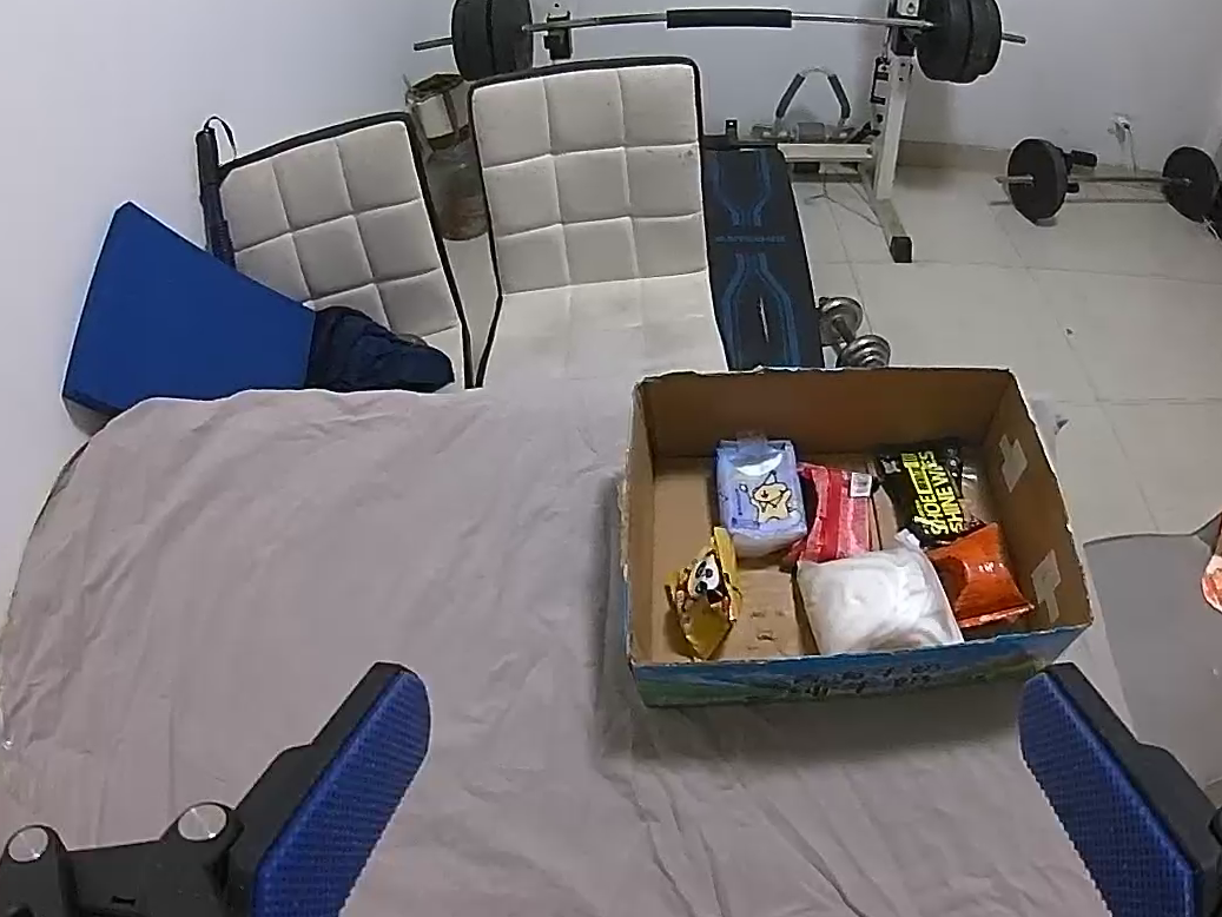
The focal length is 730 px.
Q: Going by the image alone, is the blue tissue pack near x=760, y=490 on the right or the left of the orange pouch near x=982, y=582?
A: Left.
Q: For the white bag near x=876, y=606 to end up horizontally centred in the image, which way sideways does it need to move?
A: Left.
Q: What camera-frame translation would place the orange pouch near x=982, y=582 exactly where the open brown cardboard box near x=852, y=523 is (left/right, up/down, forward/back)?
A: 3.9in to the left / 1.7in up / 2.4in forward.
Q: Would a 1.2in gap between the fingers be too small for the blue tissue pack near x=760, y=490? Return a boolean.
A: True
